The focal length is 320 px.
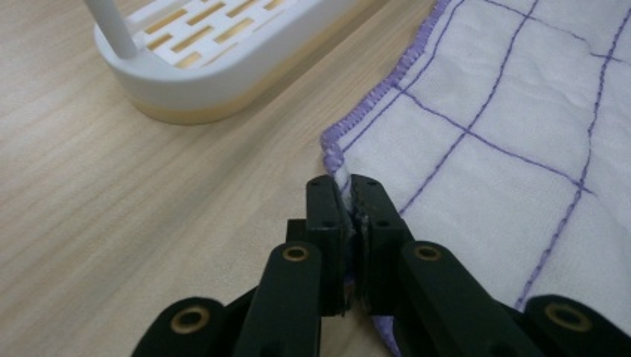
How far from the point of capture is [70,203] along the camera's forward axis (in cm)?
11.4

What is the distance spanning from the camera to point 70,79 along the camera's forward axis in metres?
0.141

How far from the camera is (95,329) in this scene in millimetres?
95

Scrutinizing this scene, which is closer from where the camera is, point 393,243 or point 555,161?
point 393,243

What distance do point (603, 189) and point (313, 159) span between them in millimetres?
117

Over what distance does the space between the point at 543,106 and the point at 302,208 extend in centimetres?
12.3

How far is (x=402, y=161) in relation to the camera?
0.130 m

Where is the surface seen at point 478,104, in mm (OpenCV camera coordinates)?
(74, -34, 146)

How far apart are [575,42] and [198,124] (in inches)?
7.78

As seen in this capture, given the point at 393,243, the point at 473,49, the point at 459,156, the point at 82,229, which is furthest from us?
the point at 473,49

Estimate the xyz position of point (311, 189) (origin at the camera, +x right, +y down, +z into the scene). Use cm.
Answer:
(-0.1, 0.3, 9.2)

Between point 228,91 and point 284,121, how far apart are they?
26mm

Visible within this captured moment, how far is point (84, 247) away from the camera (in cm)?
10.7

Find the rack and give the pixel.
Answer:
(216, 51)

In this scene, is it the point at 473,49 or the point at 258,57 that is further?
the point at 473,49

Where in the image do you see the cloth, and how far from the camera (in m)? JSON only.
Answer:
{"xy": [478, 142], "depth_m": 0.136}

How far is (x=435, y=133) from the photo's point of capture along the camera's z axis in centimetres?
13.7

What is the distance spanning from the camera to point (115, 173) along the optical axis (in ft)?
0.395

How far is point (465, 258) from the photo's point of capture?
11.1 centimetres
